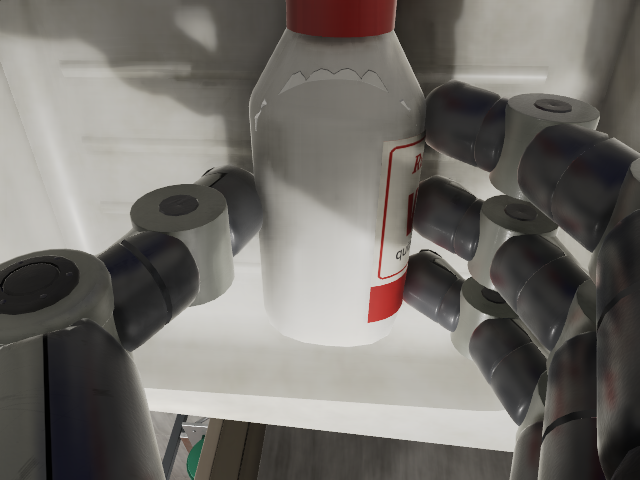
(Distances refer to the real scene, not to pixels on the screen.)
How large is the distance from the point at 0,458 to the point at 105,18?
157 mm

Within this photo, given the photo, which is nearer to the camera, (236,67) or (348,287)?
(348,287)

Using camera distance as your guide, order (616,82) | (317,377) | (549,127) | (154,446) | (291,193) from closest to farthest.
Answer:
(154,446)
(549,127)
(291,193)
(616,82)
(317,377)

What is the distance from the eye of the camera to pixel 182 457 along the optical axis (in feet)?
8.64

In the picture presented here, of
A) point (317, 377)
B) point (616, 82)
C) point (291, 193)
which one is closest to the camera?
point (291, 193)

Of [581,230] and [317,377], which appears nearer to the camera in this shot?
[581,230]

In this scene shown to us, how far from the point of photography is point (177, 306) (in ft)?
0.40

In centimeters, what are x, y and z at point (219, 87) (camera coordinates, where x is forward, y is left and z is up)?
(18.4, 3.9, 5.9)

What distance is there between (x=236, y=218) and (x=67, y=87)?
106 mm

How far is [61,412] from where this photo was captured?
74 millimetres

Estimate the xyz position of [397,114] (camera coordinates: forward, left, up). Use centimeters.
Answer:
(12.5, -2.0, 3.3)

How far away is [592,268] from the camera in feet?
0.32

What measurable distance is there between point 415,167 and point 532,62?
7.1 centimetres

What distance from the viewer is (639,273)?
6.8 centimetres

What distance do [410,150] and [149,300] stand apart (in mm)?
78

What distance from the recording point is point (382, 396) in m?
0.24

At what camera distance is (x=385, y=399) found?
24.0 centimetres

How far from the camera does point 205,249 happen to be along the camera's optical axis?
0.13 m

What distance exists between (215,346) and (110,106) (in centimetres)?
12.8

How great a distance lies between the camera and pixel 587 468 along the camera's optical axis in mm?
74

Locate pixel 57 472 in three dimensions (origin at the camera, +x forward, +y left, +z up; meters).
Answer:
(0.066, 0.036, -0.032)

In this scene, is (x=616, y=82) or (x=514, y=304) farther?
(x=616, y=82)
